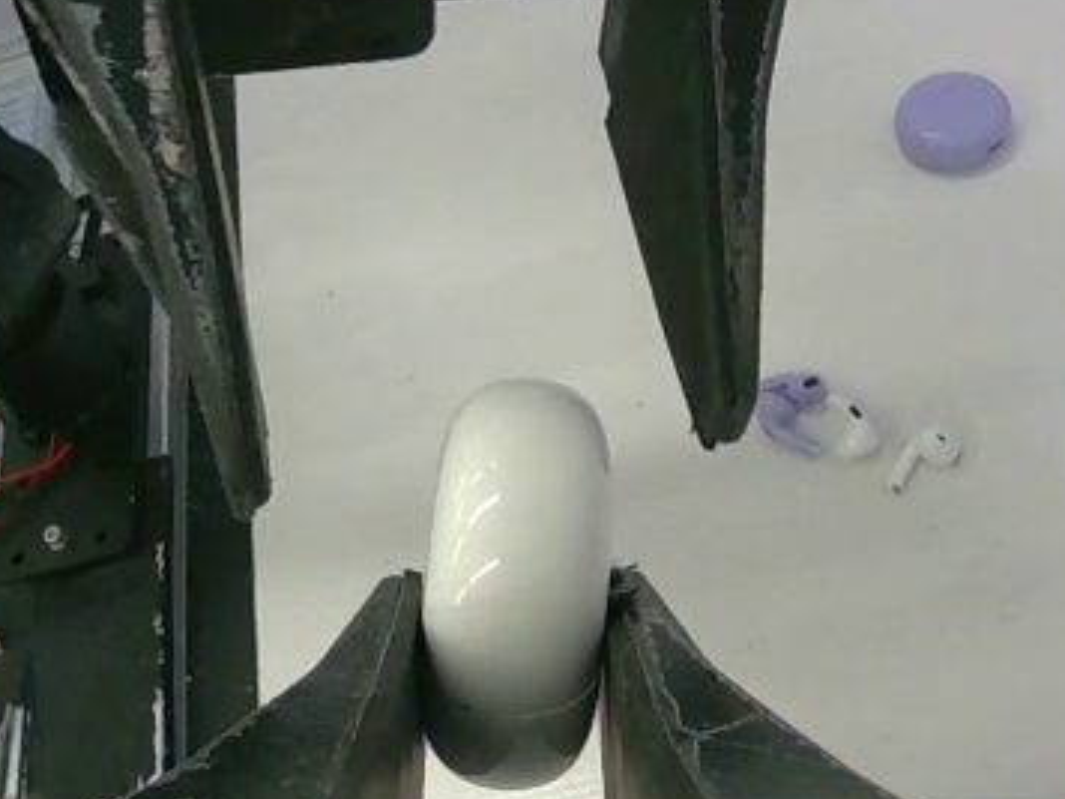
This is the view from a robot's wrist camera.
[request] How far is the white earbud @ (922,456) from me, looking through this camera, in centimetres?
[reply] ~45 cm
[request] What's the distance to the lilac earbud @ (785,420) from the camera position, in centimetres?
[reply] ~47 cm
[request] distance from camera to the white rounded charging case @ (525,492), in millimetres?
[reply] ~123 mm
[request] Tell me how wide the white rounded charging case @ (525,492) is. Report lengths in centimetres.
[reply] ~2 cm
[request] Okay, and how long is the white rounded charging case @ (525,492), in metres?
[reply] ~0.05 m
